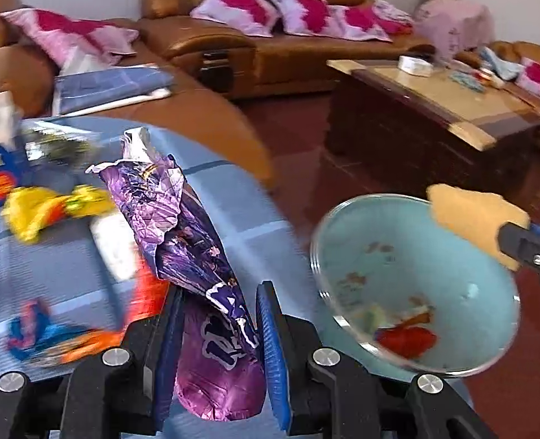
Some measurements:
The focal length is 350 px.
1. I need to know: is the spot at (x=305, y=131) nearer the camera than the bowl at (x=417, y=270) is? (yes/no)
If something is missing from the image, reply missing.
no
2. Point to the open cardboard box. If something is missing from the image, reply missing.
missing
3. How much more distant from the viewpoint is the spot at (x=386, y=210) than the yellow wrapper at (x=44, y=208)? No need to be exact. Say it as you would aloud. If something is missing from the image, reply missing.
five inches
4. I'm trying to tell which is farther from the camera, the spot at (x=84, y=253) or the spot at (x=301, y=148).
the spot at (x=301, y=148)
